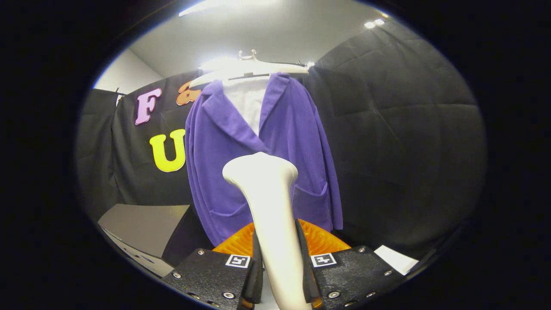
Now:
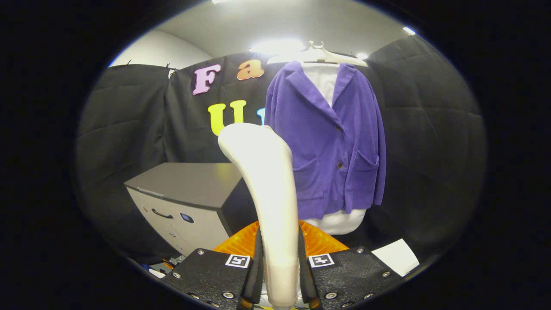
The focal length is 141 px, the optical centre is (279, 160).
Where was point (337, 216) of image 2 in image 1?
hidden
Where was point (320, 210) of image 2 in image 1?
hidden
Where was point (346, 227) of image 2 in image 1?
hidden
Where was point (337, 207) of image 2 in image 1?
hidden
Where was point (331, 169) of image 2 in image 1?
hidden
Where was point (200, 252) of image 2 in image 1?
on the gripper
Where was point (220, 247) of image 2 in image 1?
on the gripper
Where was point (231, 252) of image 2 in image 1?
on the gripper
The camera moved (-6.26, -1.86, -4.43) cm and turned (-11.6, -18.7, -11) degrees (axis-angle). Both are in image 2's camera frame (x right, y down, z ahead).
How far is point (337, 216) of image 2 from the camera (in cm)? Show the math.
Match in image 1: hidden, so can't triangulate
Estimated depth ≈ 41.7 cm
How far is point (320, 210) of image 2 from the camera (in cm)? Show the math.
Match in image 1: hidden, so can't triangulate
Estimated depth ≈ 39.7 cm
